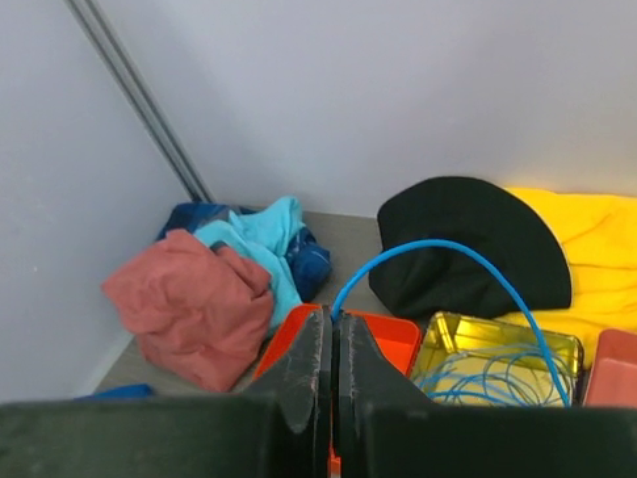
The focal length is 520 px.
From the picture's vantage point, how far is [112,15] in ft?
2.510

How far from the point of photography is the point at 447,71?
1.955ft

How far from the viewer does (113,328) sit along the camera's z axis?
872 millimetres

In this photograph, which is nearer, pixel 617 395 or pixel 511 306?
pixel 617 395

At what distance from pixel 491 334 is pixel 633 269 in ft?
0.572

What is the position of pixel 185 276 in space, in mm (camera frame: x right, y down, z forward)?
(-164, 47, 648)

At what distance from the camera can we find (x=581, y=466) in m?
0.030

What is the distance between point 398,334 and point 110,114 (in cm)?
55.5

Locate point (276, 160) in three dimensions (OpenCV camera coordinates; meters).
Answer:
(-0.067, -0.125, 0.845)

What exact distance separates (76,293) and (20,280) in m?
0.092

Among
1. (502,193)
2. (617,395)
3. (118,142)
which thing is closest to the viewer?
(617,395)

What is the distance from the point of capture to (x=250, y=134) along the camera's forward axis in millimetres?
827

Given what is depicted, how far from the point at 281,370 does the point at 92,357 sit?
2.767 feet

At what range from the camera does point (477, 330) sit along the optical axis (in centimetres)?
59.2

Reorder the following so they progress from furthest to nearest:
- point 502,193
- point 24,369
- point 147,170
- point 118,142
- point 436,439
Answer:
point 147,170 > point 118,142 > point 24,369 > point 502,193 > point 436,439

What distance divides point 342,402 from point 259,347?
634 millimetres

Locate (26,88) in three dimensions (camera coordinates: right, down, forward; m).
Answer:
(-0.385, -0.198, 0.711)

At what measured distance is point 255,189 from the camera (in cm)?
92.9

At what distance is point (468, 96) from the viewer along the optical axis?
607 millimetres

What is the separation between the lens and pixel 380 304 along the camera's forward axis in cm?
71.4

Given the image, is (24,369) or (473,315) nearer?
(473,315)

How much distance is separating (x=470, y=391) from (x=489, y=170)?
287 millimetres

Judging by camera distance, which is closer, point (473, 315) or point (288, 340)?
point (473, 315)
